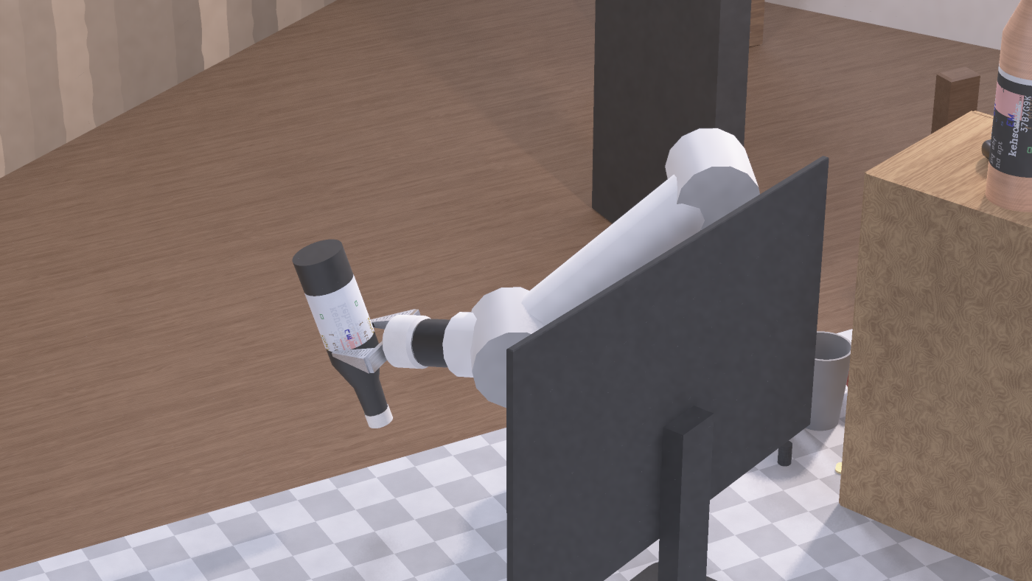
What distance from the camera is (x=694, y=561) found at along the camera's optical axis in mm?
2420

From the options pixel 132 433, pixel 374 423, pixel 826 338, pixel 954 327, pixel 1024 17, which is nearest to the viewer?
pixel 1024 17

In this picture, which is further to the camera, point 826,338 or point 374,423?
point 826,338

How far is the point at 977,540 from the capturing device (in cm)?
259.1

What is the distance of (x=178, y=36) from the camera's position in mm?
5729

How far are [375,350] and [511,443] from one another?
19.20 inches

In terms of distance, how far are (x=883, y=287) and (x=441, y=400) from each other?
1938 mm

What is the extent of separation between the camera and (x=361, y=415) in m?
4.347

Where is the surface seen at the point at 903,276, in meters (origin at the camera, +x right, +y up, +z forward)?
(0.428, 0.015, 2.527)

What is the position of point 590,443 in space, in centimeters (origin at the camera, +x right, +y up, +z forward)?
(7.3, -14.9, 223.2)

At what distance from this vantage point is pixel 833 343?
2.865 m

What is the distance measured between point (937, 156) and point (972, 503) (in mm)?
392

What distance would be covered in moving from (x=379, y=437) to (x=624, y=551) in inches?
77.23

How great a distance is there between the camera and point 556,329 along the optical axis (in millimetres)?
2121

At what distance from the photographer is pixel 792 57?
593.0 centimetres

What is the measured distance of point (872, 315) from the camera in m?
2.576

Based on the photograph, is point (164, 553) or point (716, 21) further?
point (716, 21)
